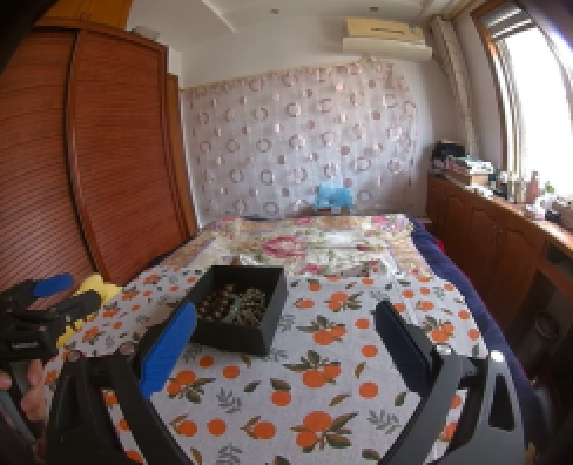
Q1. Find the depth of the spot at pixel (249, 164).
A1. 2.09 metres

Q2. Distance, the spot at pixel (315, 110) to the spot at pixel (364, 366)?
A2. 2.08 metres

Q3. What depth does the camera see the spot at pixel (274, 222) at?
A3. 1.52 metres

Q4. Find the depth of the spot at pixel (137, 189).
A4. 0.97 metres

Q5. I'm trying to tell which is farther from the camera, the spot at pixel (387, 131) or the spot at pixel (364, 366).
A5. The spot at pixel (387, 131)

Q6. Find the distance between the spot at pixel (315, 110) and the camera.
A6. 1.78 metres

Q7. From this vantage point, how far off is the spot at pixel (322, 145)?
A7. 1.92 metres

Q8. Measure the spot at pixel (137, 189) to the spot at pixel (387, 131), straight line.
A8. 2.04 metres

